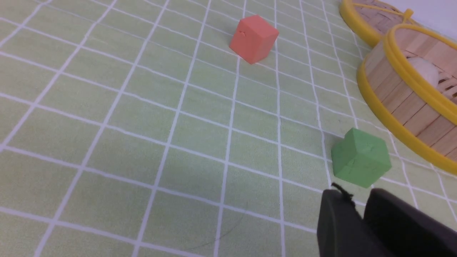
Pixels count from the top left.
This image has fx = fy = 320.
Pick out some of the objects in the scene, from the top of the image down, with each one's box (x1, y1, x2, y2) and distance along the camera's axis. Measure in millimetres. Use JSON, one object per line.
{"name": "round wicker basket", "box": [340, 0, 418, 47], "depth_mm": 571}
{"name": "red block", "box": [230, 15, 279, 64], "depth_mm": 350}
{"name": "round wicker basket", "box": [357, 24, 457, 174], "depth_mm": 355}
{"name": "white round object", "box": [407, 57, 439, 88], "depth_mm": 385}
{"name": "green block", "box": [331, 128, 392, 188], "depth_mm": 277}

